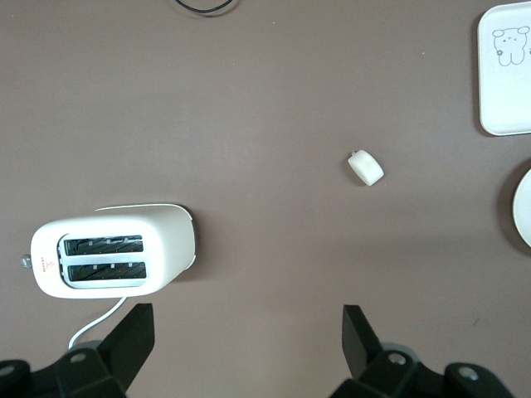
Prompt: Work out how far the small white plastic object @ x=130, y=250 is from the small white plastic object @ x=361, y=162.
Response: About 41.6 cm apart.

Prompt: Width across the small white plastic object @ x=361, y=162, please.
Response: I'd put it at 3.9 cm.

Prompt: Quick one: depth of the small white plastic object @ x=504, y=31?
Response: 55.8 cm, roughly.

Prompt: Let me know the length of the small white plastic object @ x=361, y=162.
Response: Best guess, 6.6 cm.

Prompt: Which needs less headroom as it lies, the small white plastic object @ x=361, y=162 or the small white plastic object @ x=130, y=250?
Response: It's the small white plastic object @ x=361, y=162.

